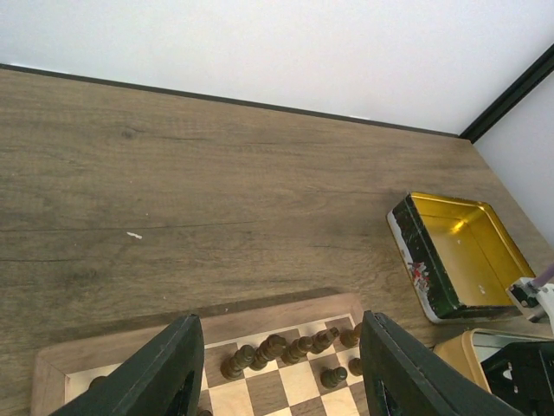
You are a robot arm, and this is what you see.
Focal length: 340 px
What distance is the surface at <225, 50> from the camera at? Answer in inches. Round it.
20 inches, roughly.

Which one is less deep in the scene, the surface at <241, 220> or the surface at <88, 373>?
The surface at <88, 373> is closest.

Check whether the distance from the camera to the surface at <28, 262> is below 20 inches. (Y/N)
Y

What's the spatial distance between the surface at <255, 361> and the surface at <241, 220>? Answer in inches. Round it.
They're about 7 inches apart.

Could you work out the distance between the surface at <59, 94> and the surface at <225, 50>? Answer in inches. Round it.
My estimate is 9 inches.

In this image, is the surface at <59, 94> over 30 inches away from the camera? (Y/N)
N

